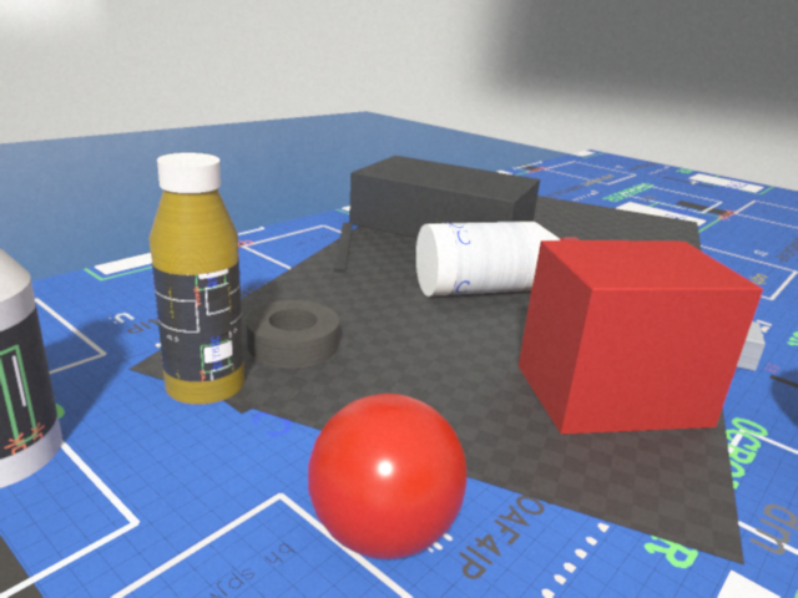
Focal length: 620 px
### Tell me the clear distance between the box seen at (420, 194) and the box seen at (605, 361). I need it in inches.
7.9

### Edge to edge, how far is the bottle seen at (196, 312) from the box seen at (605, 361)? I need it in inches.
7.0

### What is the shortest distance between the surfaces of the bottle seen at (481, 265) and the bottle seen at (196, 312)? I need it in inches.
6.6

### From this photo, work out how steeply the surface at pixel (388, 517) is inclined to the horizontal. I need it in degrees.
77

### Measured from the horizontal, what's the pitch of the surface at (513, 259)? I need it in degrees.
72

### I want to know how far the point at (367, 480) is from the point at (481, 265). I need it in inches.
11.1

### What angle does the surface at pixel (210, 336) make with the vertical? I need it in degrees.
0

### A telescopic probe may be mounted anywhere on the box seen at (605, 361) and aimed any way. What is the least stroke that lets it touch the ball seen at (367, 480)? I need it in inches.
3.6

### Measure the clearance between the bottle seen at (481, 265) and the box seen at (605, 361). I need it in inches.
3.7

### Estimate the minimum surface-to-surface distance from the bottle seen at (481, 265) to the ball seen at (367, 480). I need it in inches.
8.0

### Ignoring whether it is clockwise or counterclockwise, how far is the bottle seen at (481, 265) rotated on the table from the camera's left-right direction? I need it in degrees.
15

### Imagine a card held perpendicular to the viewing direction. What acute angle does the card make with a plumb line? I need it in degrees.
25

